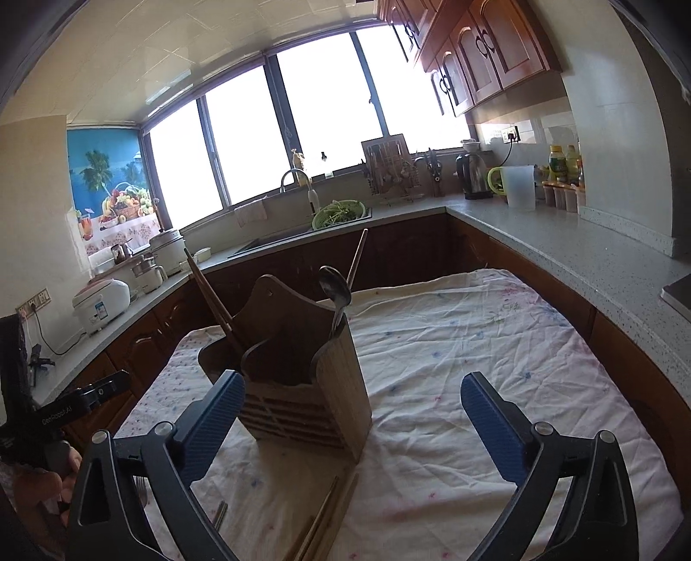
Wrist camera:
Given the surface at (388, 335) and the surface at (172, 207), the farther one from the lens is the surface at (172, 207).
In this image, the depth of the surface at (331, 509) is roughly 18.8 cm.
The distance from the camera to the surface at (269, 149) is 172.3 cm.
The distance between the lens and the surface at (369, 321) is 47.7 cm.
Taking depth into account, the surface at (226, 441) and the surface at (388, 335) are 29.8 cm apart.
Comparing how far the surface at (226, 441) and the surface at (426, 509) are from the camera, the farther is the surface at (226, 441).
